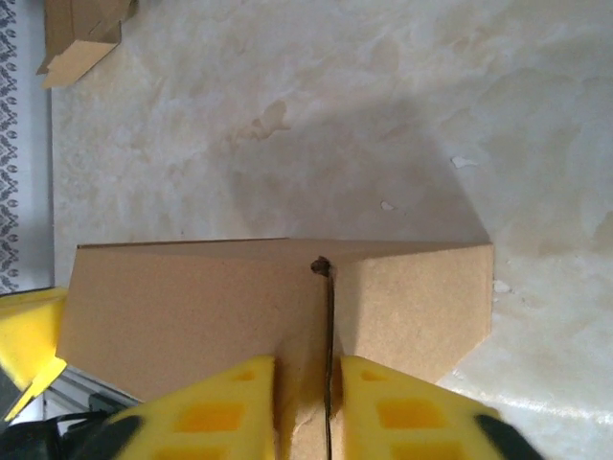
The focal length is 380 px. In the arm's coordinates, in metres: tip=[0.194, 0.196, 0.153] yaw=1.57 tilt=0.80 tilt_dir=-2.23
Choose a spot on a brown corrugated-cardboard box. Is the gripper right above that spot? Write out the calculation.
Brown corrugated-cardboard box: at (163, 315)
Where the gripper would land: (309, 376)
Error right in the image ≈ -0.058 m
Error up in the image ≈ 0.008 m
Image right, in the arm's axes = (cos(yaw), sin(yaw)) = (cos(1.57), sin(1.57)) = (0.001, 1.000)
Image up, in the arm's axes = (-sin(yaw), cos(yaw)) = (-1.000, 0.001)
Move = error right × image right + error up × image up = -0.058 × (0.001, 1.000) + 0.008 × (-1.000, 0.001) = (-0.008, -0.058) m
Goal = tip + move = (0.194, 0.196) + (-0.008, -0.058) = (0.186, 0.138) m
Length of the move = √((-0.008)² + (-0.058)²) = 0.059 m
Lined up (within 0.02 m)? 0.059 ≥ 0.02, so no
